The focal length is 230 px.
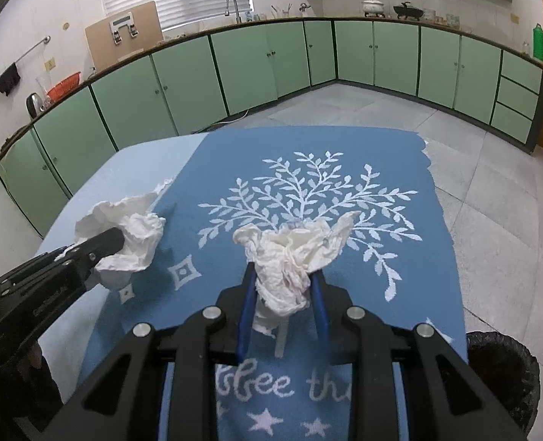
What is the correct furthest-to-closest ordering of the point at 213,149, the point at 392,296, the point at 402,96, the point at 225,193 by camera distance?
the point at 402,96 > the point at 213,149 > the point at 225,193 > the point at 392,296

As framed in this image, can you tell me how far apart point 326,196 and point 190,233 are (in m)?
0.133

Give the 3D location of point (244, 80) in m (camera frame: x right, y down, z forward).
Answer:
(-0.223, -1.073, 1.543)

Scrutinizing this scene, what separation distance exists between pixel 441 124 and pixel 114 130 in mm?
2270

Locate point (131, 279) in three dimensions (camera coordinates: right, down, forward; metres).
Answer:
(-0.132, 0.056, 0.185)

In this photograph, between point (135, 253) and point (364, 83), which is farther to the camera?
point (364, 83)

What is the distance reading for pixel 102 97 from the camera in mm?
991

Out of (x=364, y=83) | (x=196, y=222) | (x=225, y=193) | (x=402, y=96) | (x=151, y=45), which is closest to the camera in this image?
(x=196, y=222)

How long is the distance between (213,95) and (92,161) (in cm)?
97.1

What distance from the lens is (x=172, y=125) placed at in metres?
1.420

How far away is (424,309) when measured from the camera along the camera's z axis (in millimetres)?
122

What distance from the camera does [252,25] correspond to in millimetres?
1285

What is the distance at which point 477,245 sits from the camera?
2.041 ft

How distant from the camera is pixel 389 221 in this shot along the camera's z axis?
7.03 inches

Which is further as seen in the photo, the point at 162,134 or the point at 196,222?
the point at 162,134

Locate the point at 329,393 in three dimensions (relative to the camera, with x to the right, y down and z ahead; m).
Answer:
(0.031, 0.100, 0.104)

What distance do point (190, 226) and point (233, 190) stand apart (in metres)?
0.060

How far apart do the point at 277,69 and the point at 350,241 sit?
1949 millimetres

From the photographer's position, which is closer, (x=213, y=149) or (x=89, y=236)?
(x=89, y=236)

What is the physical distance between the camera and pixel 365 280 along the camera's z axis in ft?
0.488

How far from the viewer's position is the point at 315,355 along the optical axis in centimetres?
12.3

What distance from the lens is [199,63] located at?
1.270 metres

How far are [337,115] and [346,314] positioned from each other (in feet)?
5.587
